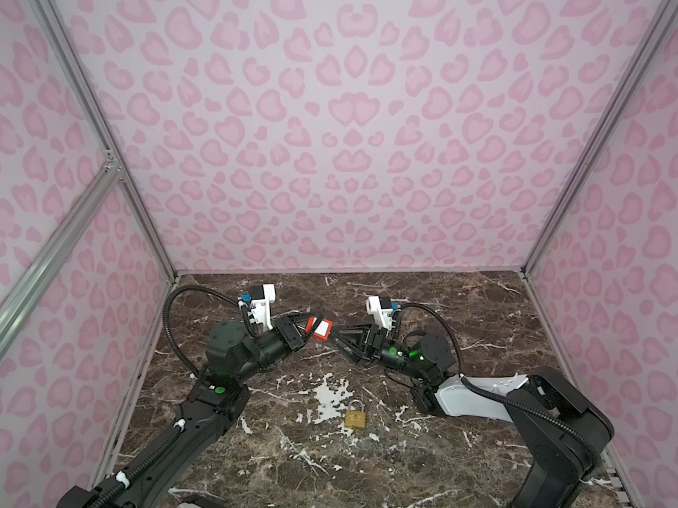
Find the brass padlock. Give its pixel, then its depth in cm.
(358, 420), 89.6 cm
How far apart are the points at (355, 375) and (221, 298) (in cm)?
44.6
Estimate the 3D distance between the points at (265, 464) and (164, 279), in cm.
73.0
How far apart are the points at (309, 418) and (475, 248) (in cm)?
75.1
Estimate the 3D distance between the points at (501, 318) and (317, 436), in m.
0.640
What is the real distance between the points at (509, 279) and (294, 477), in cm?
88.9
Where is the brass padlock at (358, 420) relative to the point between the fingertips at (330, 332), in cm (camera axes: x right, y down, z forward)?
6.7, 22.0, 14.9
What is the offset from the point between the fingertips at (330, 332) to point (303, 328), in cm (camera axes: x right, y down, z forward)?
-5.0, -1.0, -3.5
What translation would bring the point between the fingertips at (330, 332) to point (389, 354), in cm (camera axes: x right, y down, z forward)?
11.4, 3.9, -2.5
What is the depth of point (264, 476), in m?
0.829
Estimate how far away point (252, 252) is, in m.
1.209
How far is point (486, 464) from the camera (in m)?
0.845
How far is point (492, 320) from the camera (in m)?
1.102
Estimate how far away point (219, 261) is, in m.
1.242
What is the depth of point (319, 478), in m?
0.829
